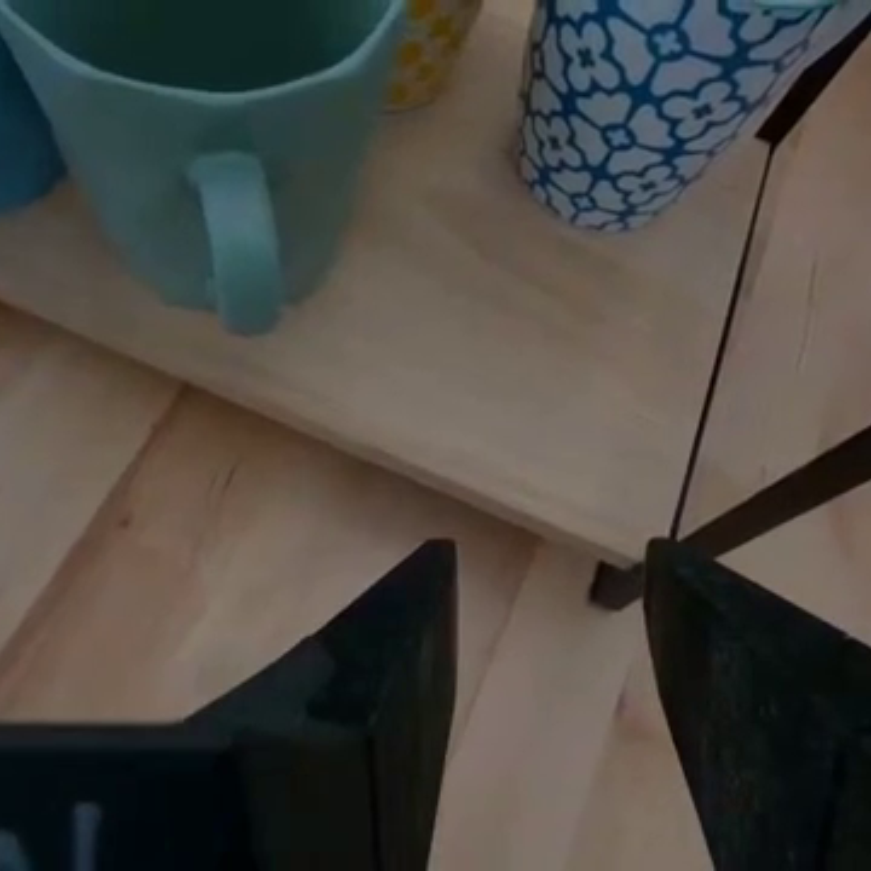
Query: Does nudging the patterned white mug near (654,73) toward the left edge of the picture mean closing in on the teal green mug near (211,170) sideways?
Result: Yes
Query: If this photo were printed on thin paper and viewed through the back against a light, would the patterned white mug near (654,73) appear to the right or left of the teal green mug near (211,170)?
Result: Left
